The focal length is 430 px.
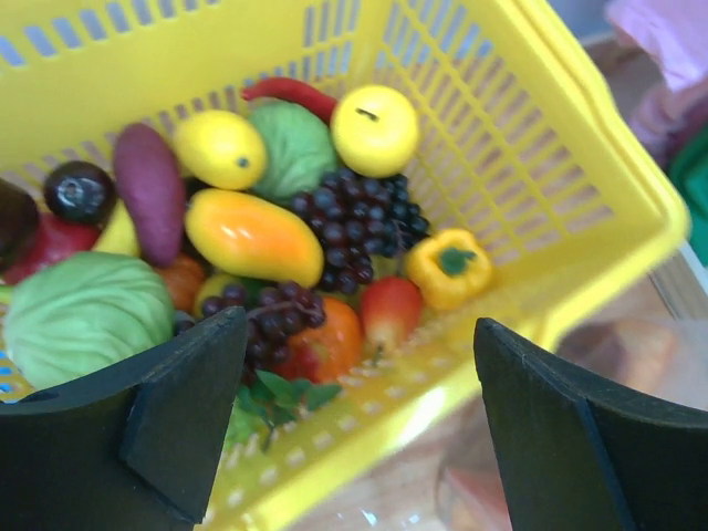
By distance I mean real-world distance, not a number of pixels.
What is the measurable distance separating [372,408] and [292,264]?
164 millimetres

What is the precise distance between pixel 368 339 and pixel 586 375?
0.985ft

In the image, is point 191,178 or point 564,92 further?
point 191,178

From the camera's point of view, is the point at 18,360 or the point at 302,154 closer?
the point at 18,360

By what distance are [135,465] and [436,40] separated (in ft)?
1.179

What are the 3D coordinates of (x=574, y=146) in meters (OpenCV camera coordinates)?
(0.141, -0.081, 0.282)

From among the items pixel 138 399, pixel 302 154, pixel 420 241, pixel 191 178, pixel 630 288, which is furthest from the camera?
pixel 630 288

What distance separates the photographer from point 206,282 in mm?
375

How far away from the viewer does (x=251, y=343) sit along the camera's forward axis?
0.301 metres

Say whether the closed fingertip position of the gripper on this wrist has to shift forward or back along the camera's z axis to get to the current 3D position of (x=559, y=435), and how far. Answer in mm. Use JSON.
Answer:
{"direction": "back", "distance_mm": 65}

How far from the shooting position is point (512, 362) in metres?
0.111

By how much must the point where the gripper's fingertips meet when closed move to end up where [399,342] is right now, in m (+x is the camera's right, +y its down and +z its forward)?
(0.035, 0.046, 0.234)

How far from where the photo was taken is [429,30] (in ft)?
1.140

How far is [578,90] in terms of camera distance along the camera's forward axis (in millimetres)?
268

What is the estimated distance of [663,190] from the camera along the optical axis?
0.252 metres

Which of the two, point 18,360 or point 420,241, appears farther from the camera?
point 420,241

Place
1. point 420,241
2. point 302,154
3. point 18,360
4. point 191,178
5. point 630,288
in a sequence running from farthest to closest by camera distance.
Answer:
point 630,288 → point 420,241 → point 302,154 → point 191,178 → point 18,360

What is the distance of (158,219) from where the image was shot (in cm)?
32.6

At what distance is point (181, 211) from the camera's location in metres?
0.340

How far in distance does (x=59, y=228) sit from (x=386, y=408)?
298 mm

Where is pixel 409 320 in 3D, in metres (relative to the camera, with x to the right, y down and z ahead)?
(0.044, 0.046, 0.391)

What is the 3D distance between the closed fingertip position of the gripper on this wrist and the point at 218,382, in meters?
0.050

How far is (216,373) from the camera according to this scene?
120 mm

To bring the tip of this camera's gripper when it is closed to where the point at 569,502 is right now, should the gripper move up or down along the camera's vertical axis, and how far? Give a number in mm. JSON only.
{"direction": "down", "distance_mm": 26}

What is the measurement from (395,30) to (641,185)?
24.4 cm

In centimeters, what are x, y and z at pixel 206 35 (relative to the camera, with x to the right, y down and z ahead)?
(-11.4, -17.3, 31.6)

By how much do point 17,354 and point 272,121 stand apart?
0.254 meters
